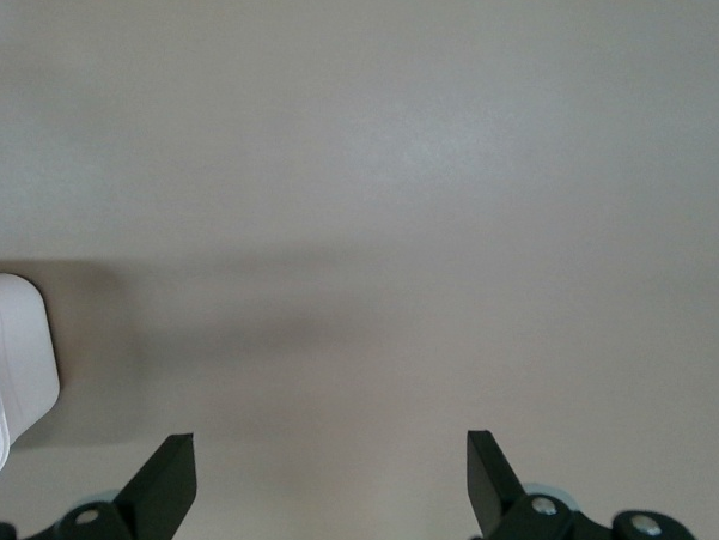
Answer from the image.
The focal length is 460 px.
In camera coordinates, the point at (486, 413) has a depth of 63 cm.
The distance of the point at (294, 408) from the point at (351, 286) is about 19 cm.
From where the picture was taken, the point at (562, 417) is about 63 cm away.
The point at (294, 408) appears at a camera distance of 63 cm.
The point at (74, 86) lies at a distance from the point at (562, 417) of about 76 cm.
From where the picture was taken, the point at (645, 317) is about 60 cm away.
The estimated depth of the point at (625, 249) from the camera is 59 cm.
